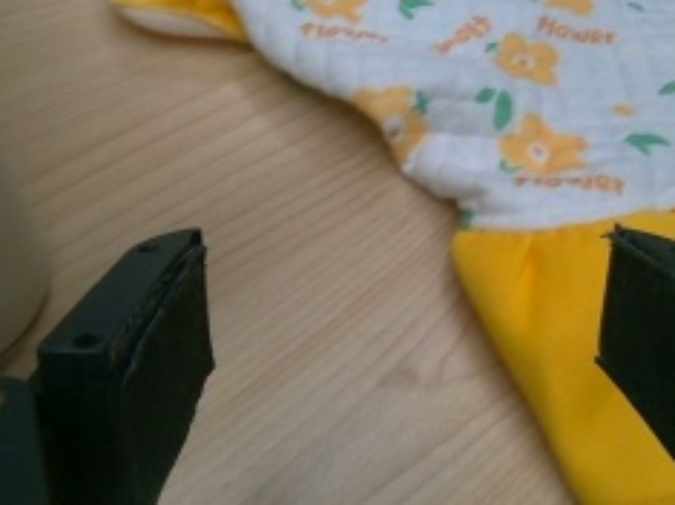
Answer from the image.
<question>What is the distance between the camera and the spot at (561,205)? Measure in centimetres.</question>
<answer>19.1</answer>
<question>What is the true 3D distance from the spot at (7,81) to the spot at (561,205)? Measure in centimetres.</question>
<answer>19.9</answer>
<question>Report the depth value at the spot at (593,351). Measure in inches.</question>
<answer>6.4</answer>
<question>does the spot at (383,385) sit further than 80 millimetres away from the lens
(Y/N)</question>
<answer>Y</answer>
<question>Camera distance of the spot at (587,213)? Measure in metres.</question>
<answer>0.189</answer>
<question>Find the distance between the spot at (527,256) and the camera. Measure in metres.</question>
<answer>0.180</answer>
